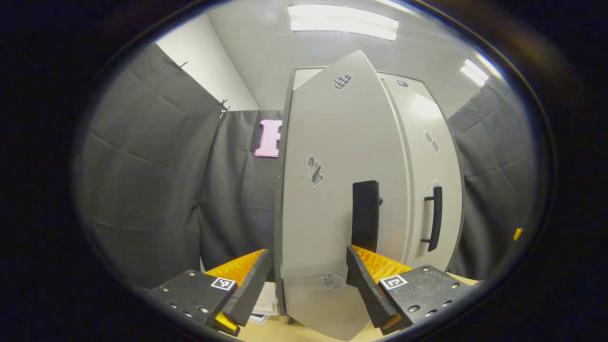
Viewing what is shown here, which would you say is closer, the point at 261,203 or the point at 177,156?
the point at 177,156

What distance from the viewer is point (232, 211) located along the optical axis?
0.75 m

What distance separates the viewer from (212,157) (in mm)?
802

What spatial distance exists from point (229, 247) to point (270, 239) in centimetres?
25.2

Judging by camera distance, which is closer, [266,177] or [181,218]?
[181,218]

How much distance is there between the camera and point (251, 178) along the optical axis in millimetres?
823

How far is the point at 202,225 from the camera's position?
661 millimetres

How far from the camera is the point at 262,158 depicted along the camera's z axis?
2.838 feet

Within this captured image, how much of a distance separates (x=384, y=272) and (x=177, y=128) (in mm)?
915

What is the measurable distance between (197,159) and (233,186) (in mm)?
283

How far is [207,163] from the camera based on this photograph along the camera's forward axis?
78.5cm

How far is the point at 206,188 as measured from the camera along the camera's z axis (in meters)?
0.74

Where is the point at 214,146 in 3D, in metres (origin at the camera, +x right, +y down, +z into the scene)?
(-0.565, -0.190, 0.824)

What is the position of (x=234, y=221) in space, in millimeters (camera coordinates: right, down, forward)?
(-383, 306, 737)

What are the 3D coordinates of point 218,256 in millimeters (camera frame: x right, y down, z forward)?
(-508, 559, 663)

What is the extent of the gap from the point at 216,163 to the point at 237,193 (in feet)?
0.81

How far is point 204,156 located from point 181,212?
1.320 feet

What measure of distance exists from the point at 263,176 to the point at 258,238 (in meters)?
0.40

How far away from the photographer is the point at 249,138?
2.915ft

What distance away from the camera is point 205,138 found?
2.593 ft
